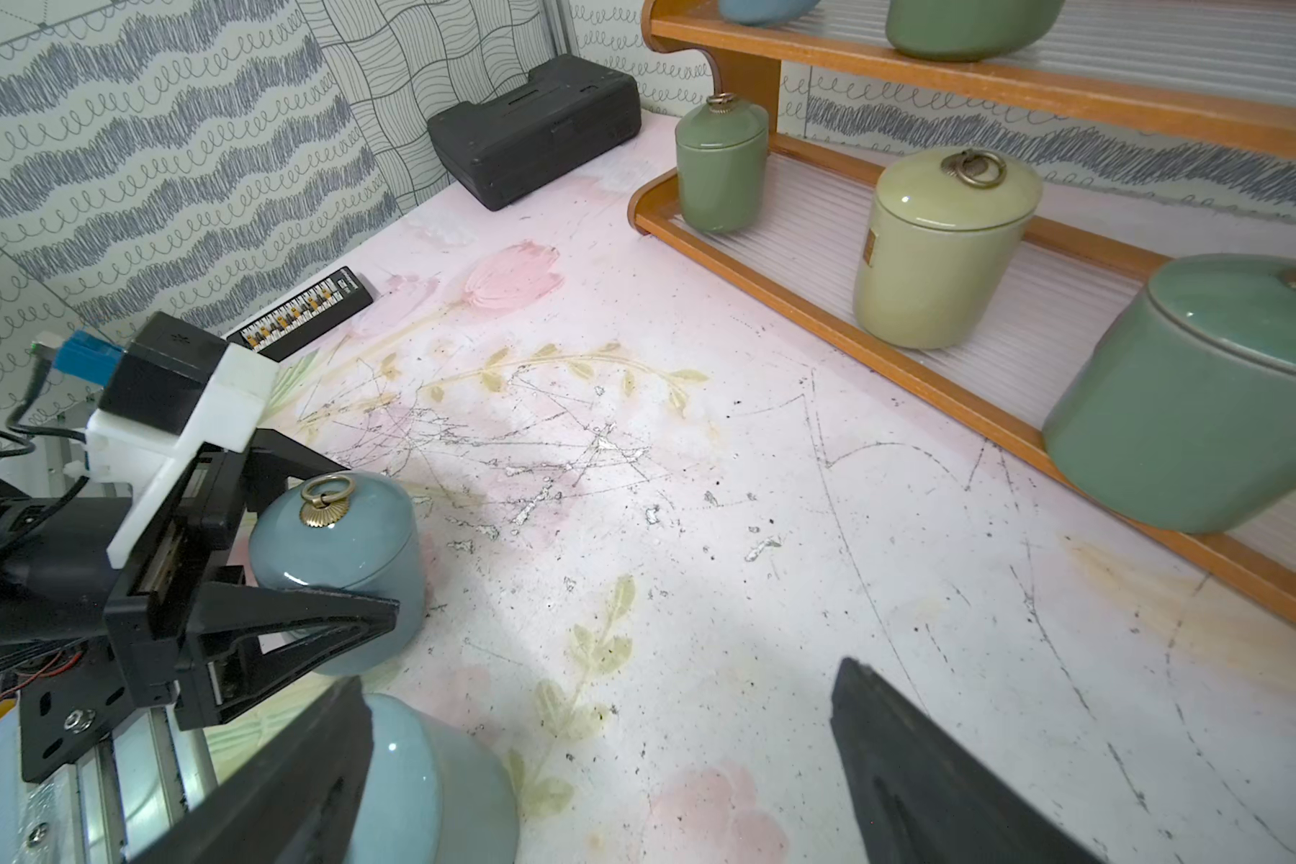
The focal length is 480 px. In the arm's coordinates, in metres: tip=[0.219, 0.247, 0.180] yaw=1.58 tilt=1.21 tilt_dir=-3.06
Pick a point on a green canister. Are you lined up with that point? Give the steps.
Green canister: at (1168, 433)
Where the gripper would land if lowered straight down: (668, 808)
Error right in the picture ≈ 0.219 m
Error up in the picture ≈ 0.103 m
Picture right, in the arm's axes = (cos(yaw), sin(yaw)) = (cos(1.58), sin(1.58)) = (-0.009, 1.000)
Picture up, in the arm's axes = (-sin(yaw), cos(yaw)) = (-1.000, -0.009)
Move = error right × picture right + error up × picture up = 0.219 × (-0.009, 1.000) + 0.103 × (-1.000, -0.009) = (-0.105, 0.218) m
Target = tip + move = (0.219, 0.247) + (-0.105, 0.218) = (0.114, 0.465) m
Length of the move = √((-0.105)² + 0.218²) = 0.242 m
Lined up (within 0.02 m)? 0.242 ≥ 0.02, so no
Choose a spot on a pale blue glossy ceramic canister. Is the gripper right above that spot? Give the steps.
Pale blue glossy ceramic canister: at (333, 535)
Where the gripper would land if lowered straight down: (668, 808)
Error right in the picture ≈ -0.145 m
Error up in the picture ≈ 0.091 m
Picture right, in the arm's axes = (cos(yaw), sin(yaw)) = (cos(1.58), sin(1.58)) = (-0.009, 1.000)
Picture up, in the arm's axes = (-sin(yaw), cos(yaw)) = (-1.000, -0.009)
Move = error right × picture right + error up × picture up = -0.145 × (-0.009, 1.000) + 0.091 × (-1.000, -0.009) = (-0.090, -0.146) m
Target = tip + move = (0.219, 0.247) + (-0.090, -0.146) = (0.129, 0.101) m
Length of the move = √((-0.090)² + (-0.146)²) = 0.172 m
Lined up (within 0.02 m)? 0.172 ≥ 0.02, so no
